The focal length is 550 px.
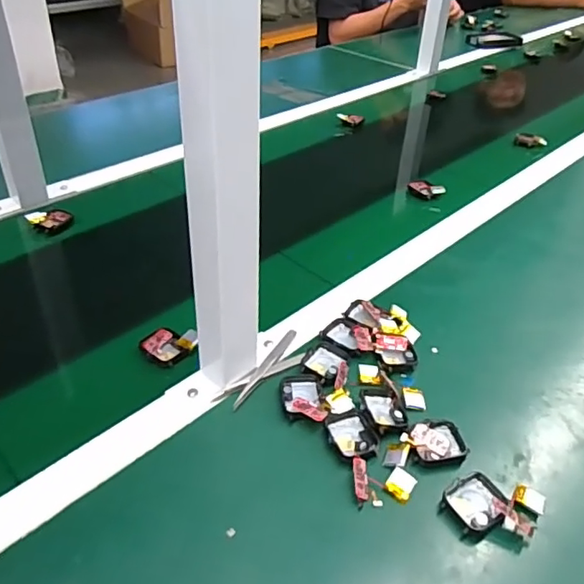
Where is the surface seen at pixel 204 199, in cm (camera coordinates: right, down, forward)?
(-6.4, -6.8, 39.3)

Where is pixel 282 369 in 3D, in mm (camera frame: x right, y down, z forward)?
(-9, 71, 523)

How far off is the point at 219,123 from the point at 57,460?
299 mm

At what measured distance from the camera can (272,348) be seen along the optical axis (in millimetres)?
553

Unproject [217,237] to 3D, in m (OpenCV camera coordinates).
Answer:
(-0.055, -0.041, 0.403)

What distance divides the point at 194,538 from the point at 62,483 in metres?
0.115

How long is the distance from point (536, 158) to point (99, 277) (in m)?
0.759

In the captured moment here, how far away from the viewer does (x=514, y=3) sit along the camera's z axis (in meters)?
1.823

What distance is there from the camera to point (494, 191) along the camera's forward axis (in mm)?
824

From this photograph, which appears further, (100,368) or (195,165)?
(100,368)

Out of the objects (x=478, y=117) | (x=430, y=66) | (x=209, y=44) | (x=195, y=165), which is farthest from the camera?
(x=478, y=117)

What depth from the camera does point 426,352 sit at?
1.820 ft

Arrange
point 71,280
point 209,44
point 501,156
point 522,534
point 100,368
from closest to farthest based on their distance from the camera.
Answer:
1. point 209,44
2. point 522,534
3. point 100,368
4. point 71,280
5. point 501,156

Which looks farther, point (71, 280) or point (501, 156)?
point (501, 156)

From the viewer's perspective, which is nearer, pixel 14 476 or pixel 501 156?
pixel 14 476

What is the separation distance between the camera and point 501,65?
1401mm

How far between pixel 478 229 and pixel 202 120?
495mm

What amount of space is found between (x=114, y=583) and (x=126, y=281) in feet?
1.945

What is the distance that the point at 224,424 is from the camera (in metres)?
0.473

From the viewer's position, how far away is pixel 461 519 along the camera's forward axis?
42.0 cm

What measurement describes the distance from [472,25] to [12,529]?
168.2cm

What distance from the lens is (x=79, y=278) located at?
854 mm

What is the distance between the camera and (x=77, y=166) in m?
1.773
